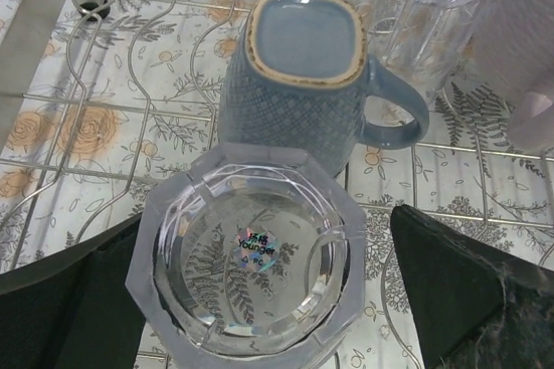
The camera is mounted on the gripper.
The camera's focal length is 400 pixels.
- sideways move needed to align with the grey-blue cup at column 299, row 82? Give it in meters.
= right: 0.006
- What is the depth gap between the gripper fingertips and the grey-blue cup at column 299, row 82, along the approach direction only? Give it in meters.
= 0.021
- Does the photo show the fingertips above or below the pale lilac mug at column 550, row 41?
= below
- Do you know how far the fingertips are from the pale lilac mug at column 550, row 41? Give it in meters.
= 0.153
